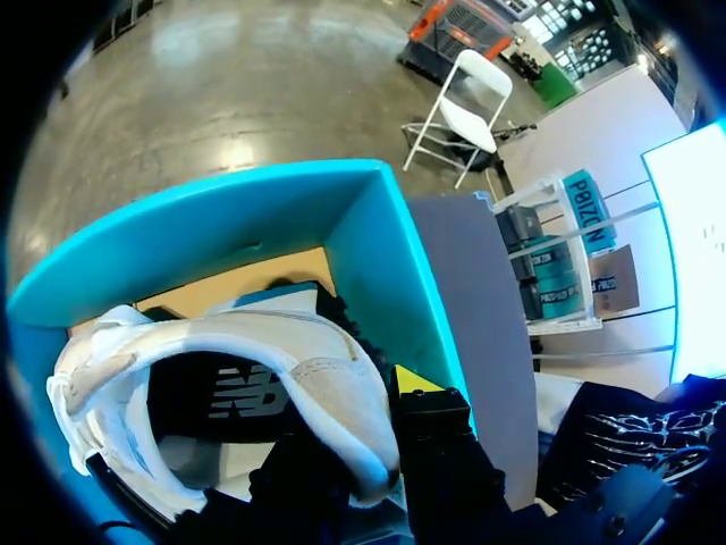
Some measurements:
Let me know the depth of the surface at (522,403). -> 0.34 m
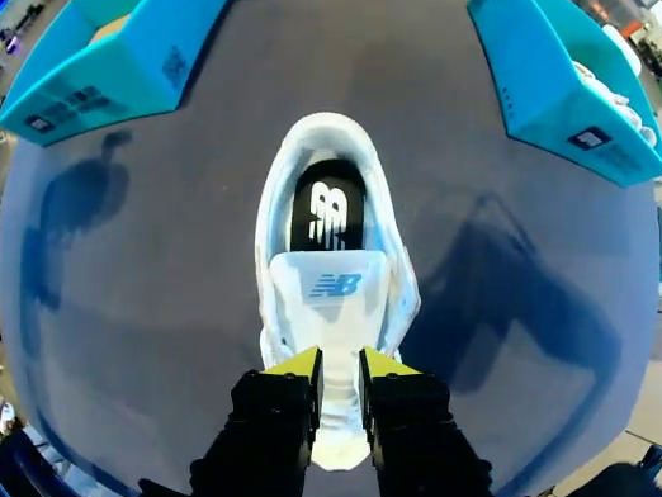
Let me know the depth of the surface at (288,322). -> 0.14 m
